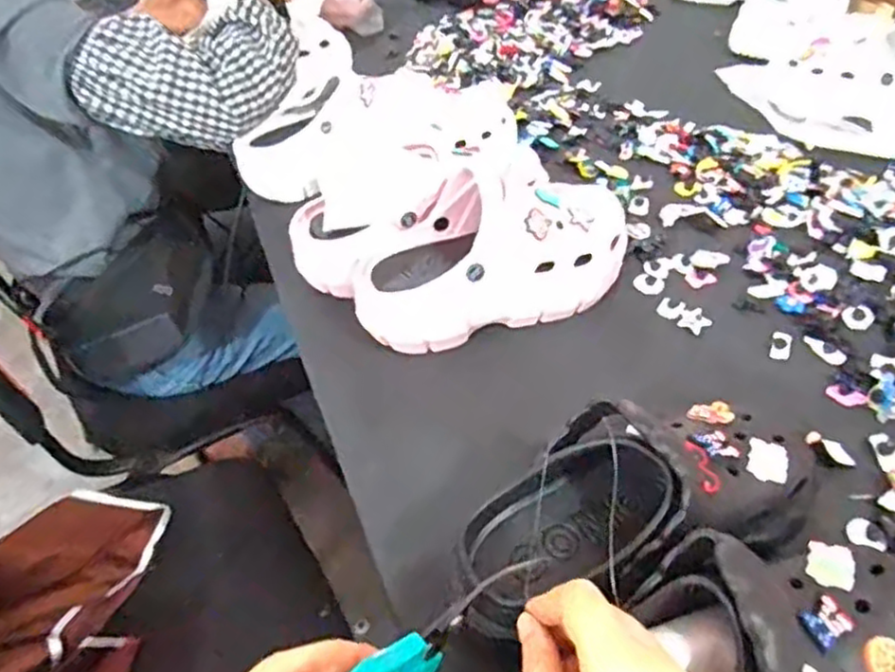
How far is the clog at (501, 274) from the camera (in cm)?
61.2
